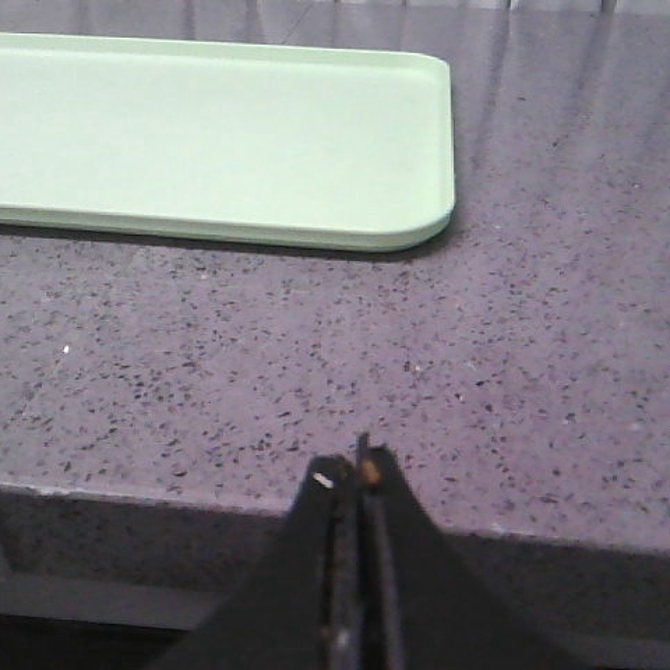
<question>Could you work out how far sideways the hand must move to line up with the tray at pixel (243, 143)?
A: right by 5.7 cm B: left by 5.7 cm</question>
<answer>B</answer>
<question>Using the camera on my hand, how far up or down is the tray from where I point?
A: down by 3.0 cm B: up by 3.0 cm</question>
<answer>B</answer>
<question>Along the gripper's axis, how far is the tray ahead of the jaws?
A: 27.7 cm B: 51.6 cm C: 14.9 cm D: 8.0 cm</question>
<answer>A</answer>
